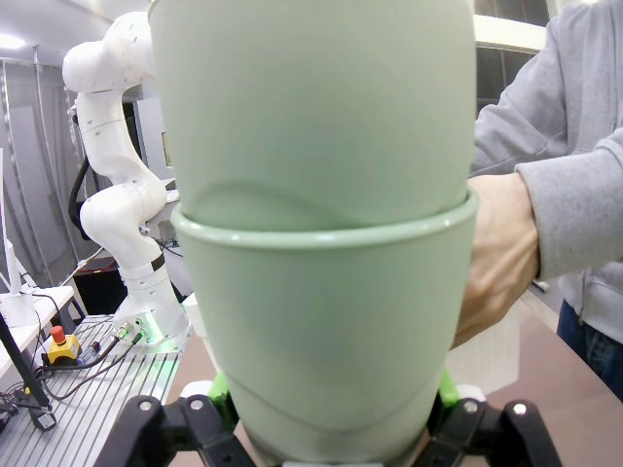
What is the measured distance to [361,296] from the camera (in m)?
0.063

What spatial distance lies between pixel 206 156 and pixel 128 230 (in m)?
0.726

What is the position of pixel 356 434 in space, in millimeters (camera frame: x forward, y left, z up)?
(81, -12, -50)

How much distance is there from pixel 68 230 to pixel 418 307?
4.854 metres

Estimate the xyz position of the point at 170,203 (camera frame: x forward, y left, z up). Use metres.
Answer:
(2.343, 1.006, 0.287)

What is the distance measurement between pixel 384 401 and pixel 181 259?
8.611 ft

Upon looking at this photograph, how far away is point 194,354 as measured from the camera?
0.542 meters

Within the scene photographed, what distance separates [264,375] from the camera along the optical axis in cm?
7.6

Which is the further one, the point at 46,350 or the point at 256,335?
the point at 46,350

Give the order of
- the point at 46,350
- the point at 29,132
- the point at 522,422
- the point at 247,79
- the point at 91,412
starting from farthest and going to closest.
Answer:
the point at 29,132
the point at 46,350
the point at 91,412
the point at 522,422
the point at 247,79

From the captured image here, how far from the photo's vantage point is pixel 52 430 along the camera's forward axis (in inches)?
20.35

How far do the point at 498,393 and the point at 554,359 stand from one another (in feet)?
0.377

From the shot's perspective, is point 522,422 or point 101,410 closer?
point 522,422

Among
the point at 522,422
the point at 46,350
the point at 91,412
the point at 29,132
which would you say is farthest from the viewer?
the point at 29,132

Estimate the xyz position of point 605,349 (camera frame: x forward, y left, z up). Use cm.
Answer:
(41.8, -49.6, -17.8)

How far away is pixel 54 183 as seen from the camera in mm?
3482

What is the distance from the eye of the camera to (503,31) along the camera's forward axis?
488.5 centimetres

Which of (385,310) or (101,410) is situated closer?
(385,310)

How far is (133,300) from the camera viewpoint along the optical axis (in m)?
0.791

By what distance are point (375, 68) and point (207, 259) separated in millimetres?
47

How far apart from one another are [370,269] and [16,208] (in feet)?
13.106

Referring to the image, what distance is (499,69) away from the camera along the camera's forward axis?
5.216 metres

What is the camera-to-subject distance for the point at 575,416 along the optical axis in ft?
0.977
